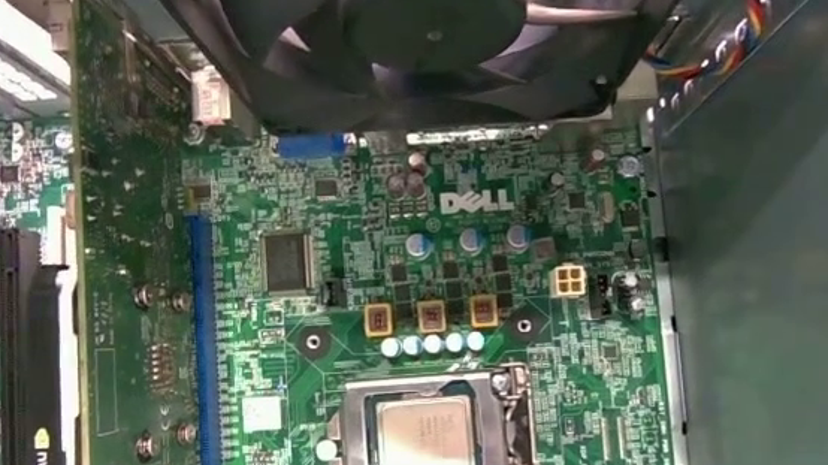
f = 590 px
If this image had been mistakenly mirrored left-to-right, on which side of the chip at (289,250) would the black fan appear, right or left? left
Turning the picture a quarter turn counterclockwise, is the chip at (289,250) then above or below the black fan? below
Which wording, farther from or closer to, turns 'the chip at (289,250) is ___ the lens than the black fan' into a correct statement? farther from
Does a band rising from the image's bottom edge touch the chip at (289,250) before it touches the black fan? yes
